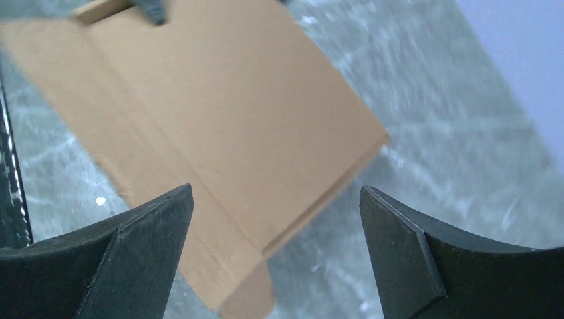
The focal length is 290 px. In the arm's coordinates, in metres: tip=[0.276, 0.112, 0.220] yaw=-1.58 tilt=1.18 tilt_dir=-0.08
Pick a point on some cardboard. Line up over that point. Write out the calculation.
Cardboard: pixel (204, 101)
Spot straight below the gripper: (262, 216)
Offset right in the picture ≈ -0.056 m
Offset up in the picture ≈ 0.101 m
Picture right, in the arm's axes = (cos(yaw), sin(yaw)) = (cos(-1.58), sin(-1.58)) = (-0.009, -1.000)
Picture up, in the arm's axes = (-sin(yaw), cos(yaw)) = (1.000, -0.009)
Move = offset right × picture right + offset up × picture up = -0.056 × (-0.009, -1.000) + 0.101 × (1.000, -0.009) = (0.102, 0.055) m
New position = tip + move = (0.276, 0.112) + (0.102, 0.055) = (0.378, 0.167) m
Length of the move = √(0.102² + 0.055²) = 0.116 m
Lined up before the move (within 0.02 m)? 0.116 ≥ 0.02, so no
